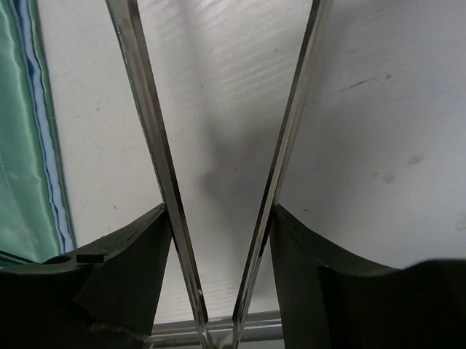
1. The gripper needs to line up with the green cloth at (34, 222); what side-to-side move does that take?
Looks like 5.7 inches to the left.
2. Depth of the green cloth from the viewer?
Maybe 8.5 inches.
